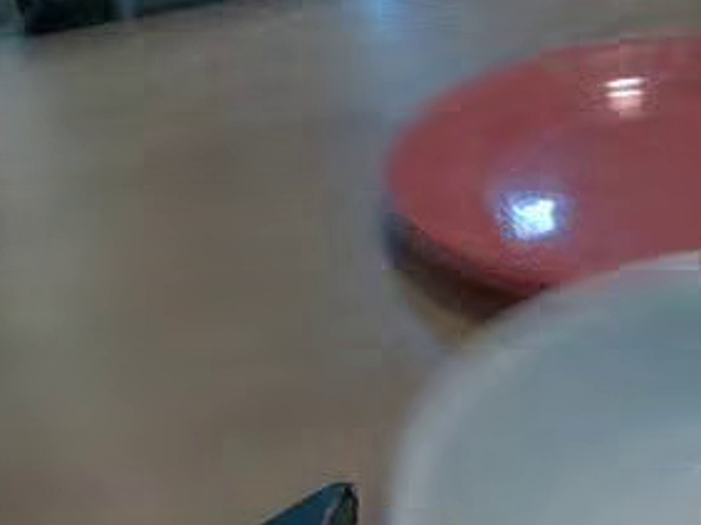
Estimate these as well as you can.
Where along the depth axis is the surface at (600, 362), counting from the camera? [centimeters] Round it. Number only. 23
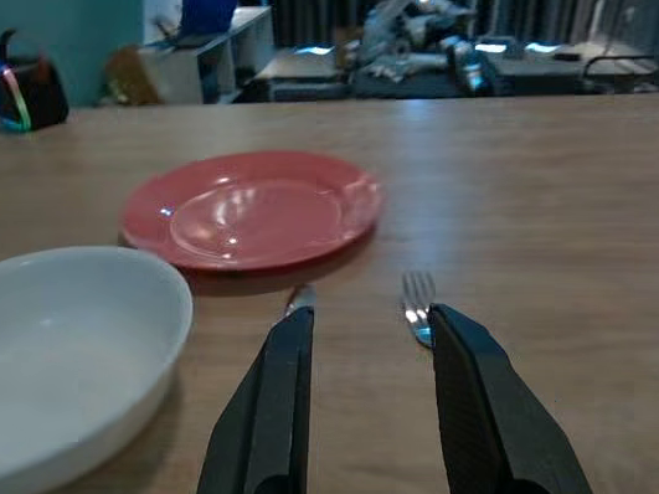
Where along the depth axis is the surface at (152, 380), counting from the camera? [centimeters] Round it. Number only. 20
